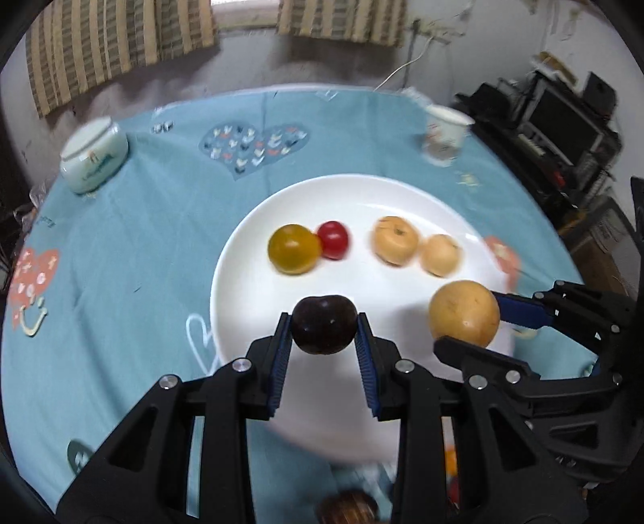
1. Give me the depth of the plate near (342, 194).
A: 17.8 in B: 9.5 in C: 5.1 in
B: 9.5 in
2. Tell me the distance between the camera and the point at (218, 341).
A: 8.0 in B: 5.6 in
B: 5.6 in
3. Which is nearer in depth, the point at (320, 230) or the point at (368, 456)?
A: the point at (368, 456) B: the point at (320, 230)
A: the point at (368, 456)
4. Tell me how far into the scene the point at (442, 92) sits, measured from the camera.
A: 18.3 in B: 36.0 in
B: 36.0 in
5. How far into the scene is the point at (137, 392), counting from the camera?
A: 1.2 in B: 11.1 in C: 5.3 in D: 2.5 in
C: 5.3 in
6. I'd like to know the distance between the point at (320, 230) and the plate near (342, 194).
A: 2.3 in B: 4.4 in
A: 2.3 in
